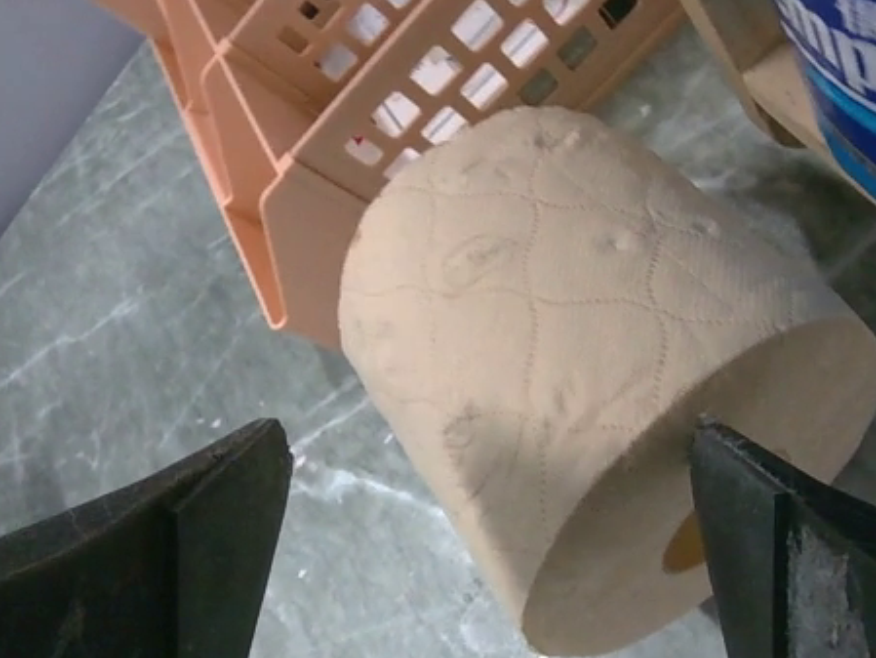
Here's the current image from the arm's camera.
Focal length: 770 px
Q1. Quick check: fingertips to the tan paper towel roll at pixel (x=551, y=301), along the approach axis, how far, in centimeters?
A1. 3.1 cm

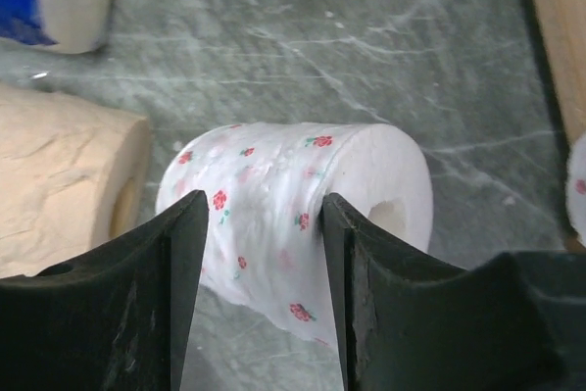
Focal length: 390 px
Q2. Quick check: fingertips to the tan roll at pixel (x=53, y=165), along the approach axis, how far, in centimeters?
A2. 2.8 cm

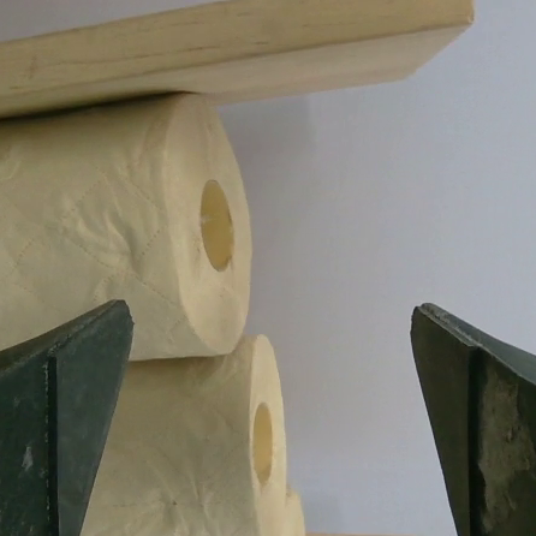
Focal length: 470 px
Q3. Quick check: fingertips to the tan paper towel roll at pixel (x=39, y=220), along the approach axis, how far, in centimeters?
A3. 3.6 cm

